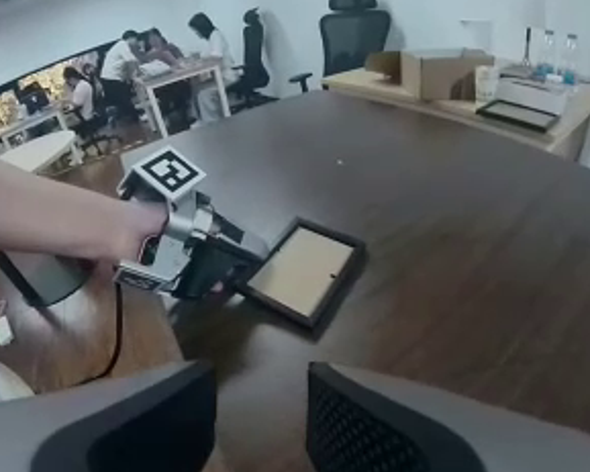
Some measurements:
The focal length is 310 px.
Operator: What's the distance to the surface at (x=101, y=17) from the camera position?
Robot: 130.5 in
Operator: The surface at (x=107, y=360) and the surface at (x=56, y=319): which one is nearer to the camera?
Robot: the surface at (x=107, y=360)
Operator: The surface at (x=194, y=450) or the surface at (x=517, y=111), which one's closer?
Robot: the surface at (x=194, y=450)
